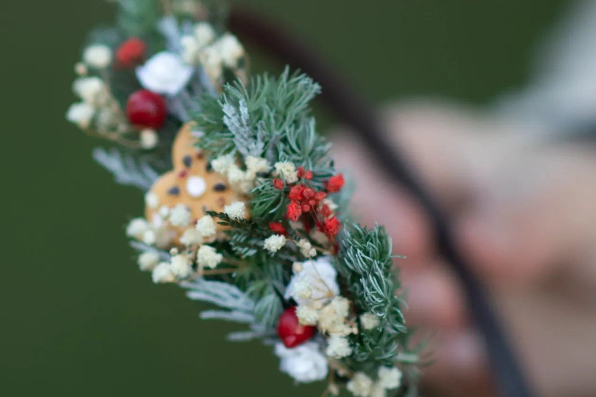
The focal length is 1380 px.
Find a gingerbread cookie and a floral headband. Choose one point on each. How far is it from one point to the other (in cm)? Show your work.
Gingerbread cookie: pixel (187, 187), depth ~ 27.9 cm
Floral headband: pixel (307, 234), depth ~ 27.8 cm
Gap in the image plane ~ 2.6 cm
Depth gap = 27.9 - 27.8 = 0.1 cm
Straight-line distance = sqrt(gap in the image plane**2 + depth gap**2) = sqrt(2.6**2 + 0.1**2) = 2.6 cm
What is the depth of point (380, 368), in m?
0.287
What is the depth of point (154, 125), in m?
0.302
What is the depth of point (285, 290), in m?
0.284
